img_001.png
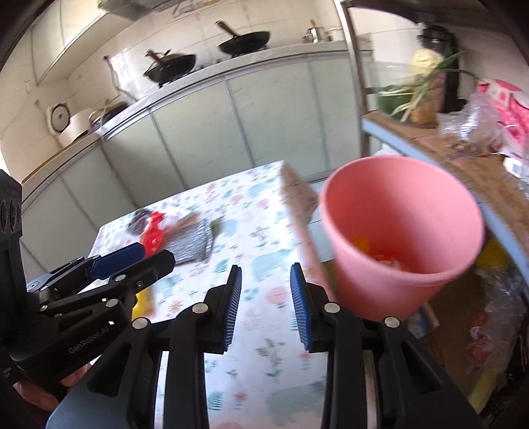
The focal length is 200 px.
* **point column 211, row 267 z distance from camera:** 26.4cm
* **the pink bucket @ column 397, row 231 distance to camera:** 33.4cm
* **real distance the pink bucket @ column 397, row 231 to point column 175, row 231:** 41.4cm
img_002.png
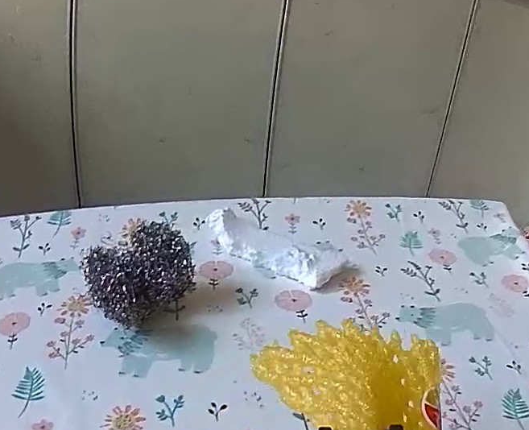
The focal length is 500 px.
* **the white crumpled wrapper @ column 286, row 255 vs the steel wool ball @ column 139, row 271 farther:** the white crumpled wrapper
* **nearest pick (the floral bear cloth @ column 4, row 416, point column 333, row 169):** the floral bear cloth @ column 4, row 416
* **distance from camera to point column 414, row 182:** 114.3cm
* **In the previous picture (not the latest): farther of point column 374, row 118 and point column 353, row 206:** point column 374, row 118
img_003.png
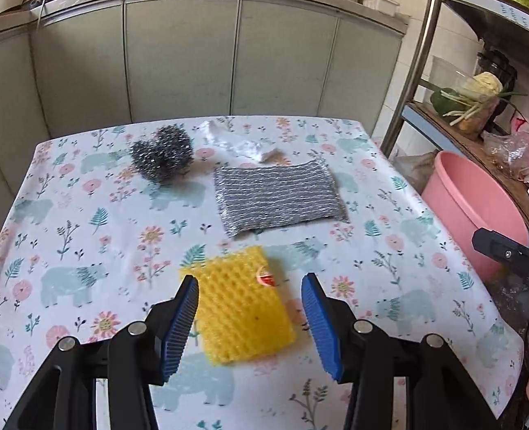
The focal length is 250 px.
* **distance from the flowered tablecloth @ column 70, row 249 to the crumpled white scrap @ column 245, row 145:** 22.0cm
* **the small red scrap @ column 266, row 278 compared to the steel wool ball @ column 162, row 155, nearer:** the small red scrap
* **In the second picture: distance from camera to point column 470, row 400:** 24.0cm
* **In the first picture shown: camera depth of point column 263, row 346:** 16.5cm
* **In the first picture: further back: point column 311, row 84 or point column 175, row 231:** point column 311, row 84
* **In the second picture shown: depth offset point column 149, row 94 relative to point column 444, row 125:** -14.1cm
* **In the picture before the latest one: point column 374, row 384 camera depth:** 12.6cm
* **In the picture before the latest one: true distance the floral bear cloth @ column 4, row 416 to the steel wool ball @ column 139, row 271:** 10.8cm
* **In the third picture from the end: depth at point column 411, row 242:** 31.6cm
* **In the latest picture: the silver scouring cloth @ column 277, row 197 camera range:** 24.3cm
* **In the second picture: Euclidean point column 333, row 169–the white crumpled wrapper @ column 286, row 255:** 78.9cm
